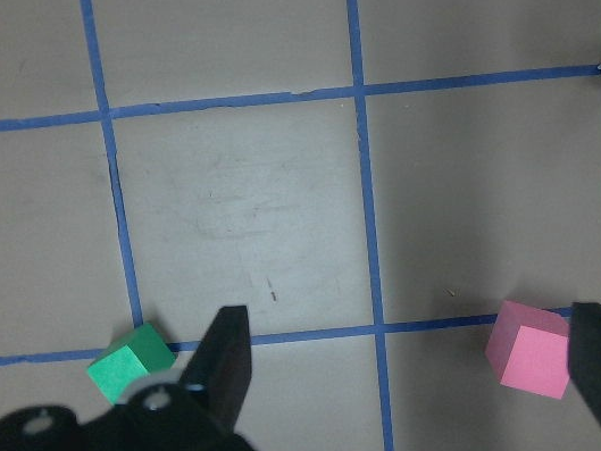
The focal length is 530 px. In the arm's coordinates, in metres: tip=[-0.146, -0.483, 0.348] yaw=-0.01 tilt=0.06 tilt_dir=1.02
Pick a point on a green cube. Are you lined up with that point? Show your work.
Green cube: pixel (138, 355)
Going straight down, the gripper lands at: (379, 169)
Error right in the picture ≈ -0.226 m
Error up in the picture ≈ -0.164 m
Picture right, in the arm's axes = (cos(yaw), sin(yaw)) = (cos(-0.01), sin(-0.01)) = (1.000, -0.010)
Picture up, in the arm's axes = (-sin(yaw), cos(yaw)) = (0.010, 1.000)
Move = error right * picture right + error up * picture up = -0.226 * (1.000, -0.010) + (-0.164) * (0.010, 1.000) = (-0.228, -0.162) m
Goal = tip + move = (-0.146, -0.483) + (-0.228, -0.162) = (-0.374, -0.645) m
Distance to move = sqrt((-0.228)^2 + (-0.162)^2) = 0.280 m
Lined up (within 0.02 m)? 0.280 >= 0.02, so no
